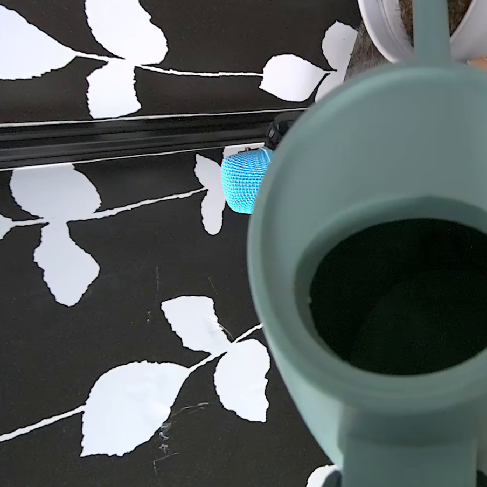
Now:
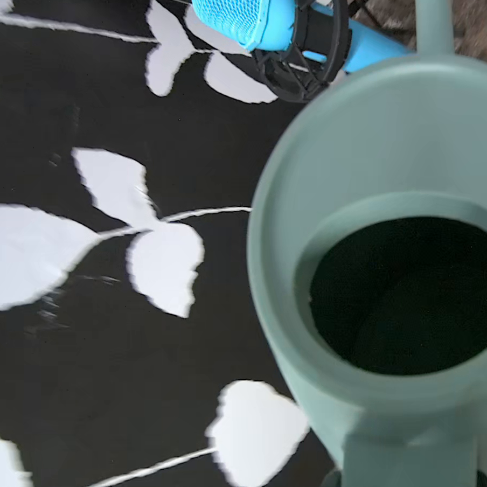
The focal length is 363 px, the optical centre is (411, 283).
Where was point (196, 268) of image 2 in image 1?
[265, 375]
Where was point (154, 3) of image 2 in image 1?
[198, 157]
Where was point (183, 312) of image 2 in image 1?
[262, 417]
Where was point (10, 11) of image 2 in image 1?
[100, 207]
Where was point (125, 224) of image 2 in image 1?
[207, 354]
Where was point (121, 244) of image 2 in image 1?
[207, 372]
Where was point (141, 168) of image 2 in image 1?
[210, 301]
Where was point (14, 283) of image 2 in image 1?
[136, 428]
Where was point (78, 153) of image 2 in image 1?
[164, 305]
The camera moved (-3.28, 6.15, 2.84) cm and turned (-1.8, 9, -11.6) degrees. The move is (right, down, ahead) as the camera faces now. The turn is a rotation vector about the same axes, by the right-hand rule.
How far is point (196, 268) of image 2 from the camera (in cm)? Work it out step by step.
Match in image 1: (265, 375)
Lens distortion: small, but non-square pixels can throw off triangulation
Estimated depth ~ 37.7 cm
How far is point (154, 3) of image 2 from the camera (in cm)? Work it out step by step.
Match in image 1: (198, 157)
Lens distortion: small, but non-square pixels can throw off triangulation
Estimated depth ~ 42.1 cm
